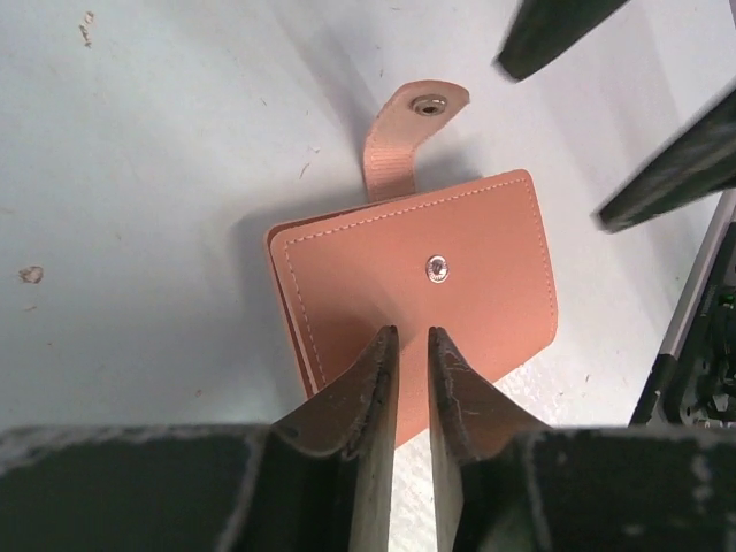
Of point column 539, row 439 and point column 538, row 268, which sits deeper in the scene?
point column 538, row 268

How far back is point column 660, row 317 relative to point column 453, row 351, as seen by the camera? [cm]
18.4 centimetres

For this image, determine the depth of point column 370, row 125. [cm]
16.9 centimetres

